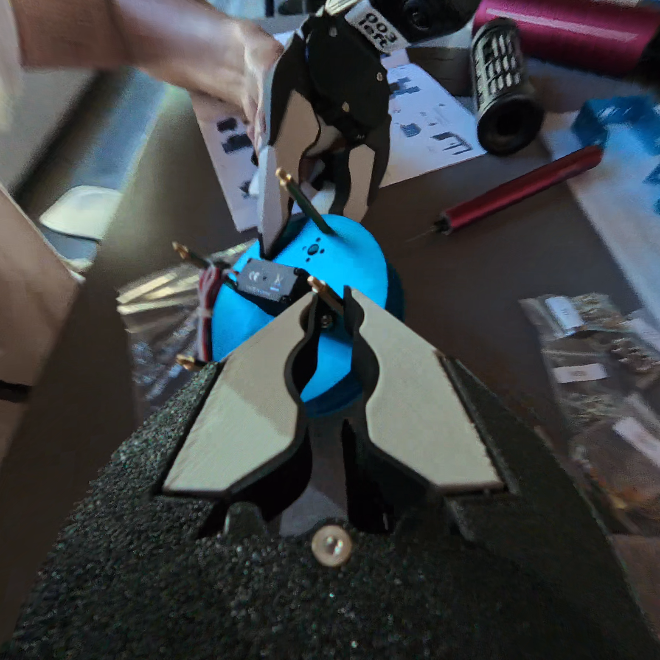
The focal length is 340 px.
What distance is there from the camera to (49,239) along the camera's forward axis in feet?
4.832

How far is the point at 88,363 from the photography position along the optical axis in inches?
9.76

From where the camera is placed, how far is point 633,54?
14.33 inches

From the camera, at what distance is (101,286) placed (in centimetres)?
28.6

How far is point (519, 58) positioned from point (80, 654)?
0.476 m

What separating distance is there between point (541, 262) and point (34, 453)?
37.4 centimetres

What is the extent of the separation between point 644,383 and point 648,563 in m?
0.099

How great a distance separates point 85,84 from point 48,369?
2.763 metres

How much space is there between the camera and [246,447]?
7.1cm

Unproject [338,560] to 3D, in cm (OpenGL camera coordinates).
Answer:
(0.1, -3.5, -5.2)

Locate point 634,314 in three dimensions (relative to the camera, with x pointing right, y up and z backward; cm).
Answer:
(20.9, 1.0, -23.0)

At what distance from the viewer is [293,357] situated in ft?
0.314

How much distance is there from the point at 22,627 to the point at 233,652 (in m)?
0.031

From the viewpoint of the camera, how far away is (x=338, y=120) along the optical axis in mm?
236

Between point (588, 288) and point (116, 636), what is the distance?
11.88 inches

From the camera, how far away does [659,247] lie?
0.254 m

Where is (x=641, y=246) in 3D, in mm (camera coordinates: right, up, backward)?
(239, 64, -257)

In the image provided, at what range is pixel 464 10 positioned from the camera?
0.570ft
